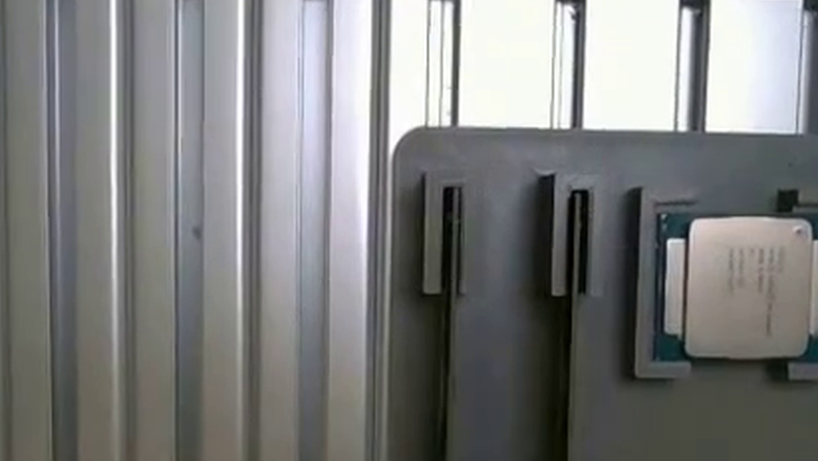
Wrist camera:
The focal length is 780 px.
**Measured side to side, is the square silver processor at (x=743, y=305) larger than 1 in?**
Yes.

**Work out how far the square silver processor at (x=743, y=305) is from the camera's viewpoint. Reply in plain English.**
The range from the camera to the square silver processor at (x=743, y=305) is 9.1 in.

